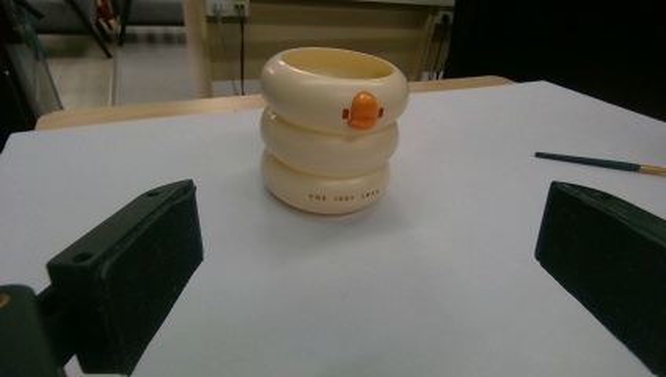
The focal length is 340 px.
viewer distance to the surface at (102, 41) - 2838 millimeters
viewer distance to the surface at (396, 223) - 255 millimeters
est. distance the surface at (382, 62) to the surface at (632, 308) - 220 millimeters
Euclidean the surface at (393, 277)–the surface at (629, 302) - 146 millimeters
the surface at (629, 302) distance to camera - 70 millimeters
